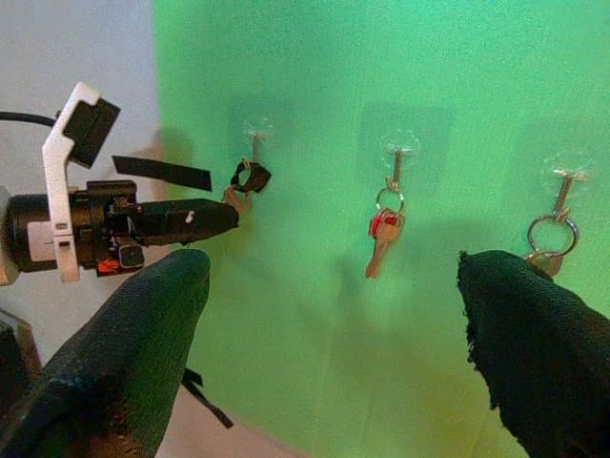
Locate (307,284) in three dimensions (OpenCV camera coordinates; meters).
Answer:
(0.001, 0.046, 0.302)

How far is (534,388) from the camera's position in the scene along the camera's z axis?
7.2cm

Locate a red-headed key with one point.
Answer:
(383, 230)

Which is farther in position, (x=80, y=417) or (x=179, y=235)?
(x=179, y=235)

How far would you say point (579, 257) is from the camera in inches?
8.15

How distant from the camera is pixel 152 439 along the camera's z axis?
0.228ft

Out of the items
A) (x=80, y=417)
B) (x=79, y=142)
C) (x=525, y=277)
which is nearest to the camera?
(x=80, y=417)

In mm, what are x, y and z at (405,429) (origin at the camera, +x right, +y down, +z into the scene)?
(78, 159, 301)

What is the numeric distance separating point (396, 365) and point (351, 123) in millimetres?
177

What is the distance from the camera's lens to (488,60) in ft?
0.661

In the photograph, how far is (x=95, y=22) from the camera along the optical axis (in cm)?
32.6

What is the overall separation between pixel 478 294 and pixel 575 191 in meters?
0.150

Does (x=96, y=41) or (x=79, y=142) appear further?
(x=96, y=41)

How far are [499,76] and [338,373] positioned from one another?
24.0 centimetres

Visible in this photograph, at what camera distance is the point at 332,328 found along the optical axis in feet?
0.997

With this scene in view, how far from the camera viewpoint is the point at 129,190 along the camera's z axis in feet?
0.825

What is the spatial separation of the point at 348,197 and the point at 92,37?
26.6 centimetres

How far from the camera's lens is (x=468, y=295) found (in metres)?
0.098
